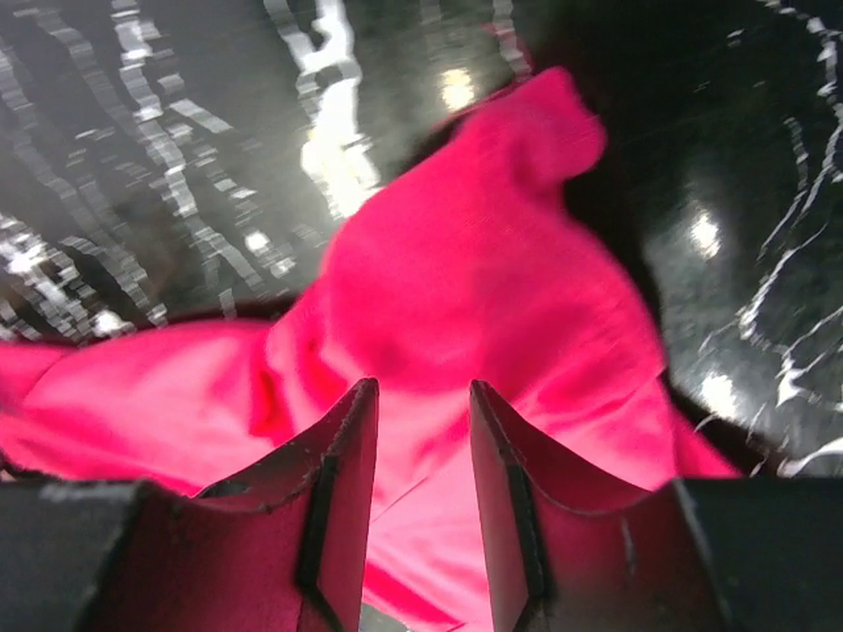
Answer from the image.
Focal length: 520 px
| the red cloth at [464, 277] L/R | Right. |
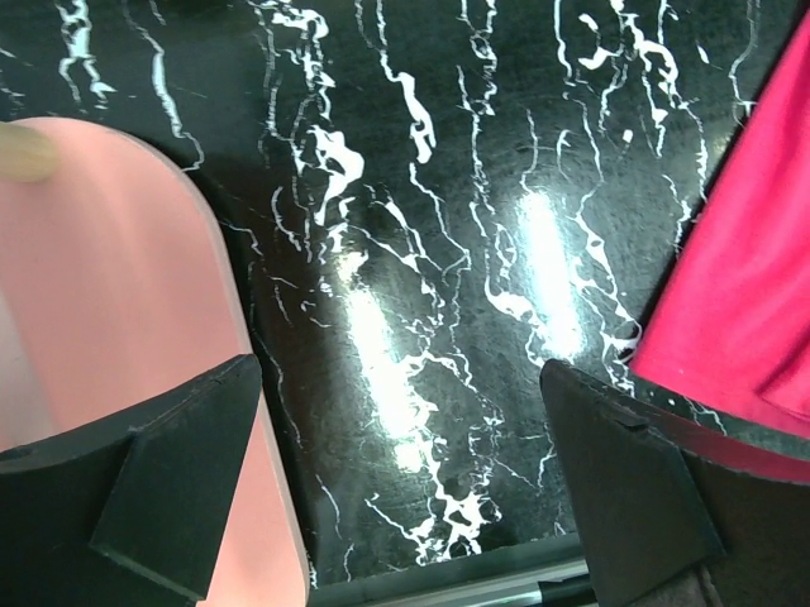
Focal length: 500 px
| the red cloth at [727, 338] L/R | Right. |
